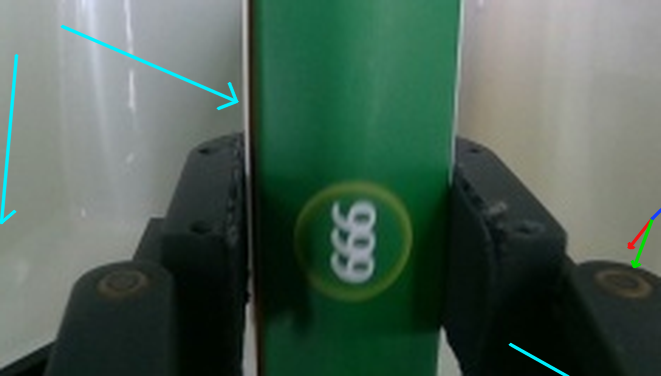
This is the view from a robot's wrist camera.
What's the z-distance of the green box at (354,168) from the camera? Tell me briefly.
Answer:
Maybe 8cm.
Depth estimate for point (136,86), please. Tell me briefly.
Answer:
I'd say 22cm.
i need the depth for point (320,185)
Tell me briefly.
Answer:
The depth is 8cm.
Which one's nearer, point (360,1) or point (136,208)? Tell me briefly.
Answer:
That would be point (360,1).
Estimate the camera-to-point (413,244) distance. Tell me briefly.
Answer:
About 9cm from the camera.
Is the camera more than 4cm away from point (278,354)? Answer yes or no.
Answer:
yes
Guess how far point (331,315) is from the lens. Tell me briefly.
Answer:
Roughly 9cm from the viewpoint.
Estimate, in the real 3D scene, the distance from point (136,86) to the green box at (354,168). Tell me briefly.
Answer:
Roughly 16cm in a straight line.
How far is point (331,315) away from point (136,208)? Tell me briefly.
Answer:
Best guess: 16cm.
